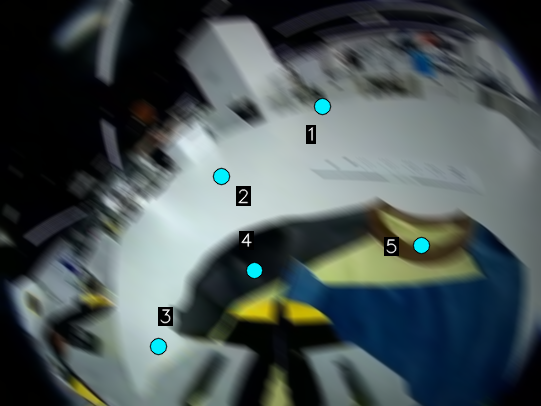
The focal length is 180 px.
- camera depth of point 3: 0.182 meters
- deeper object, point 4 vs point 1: Point 1
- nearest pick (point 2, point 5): Point 5
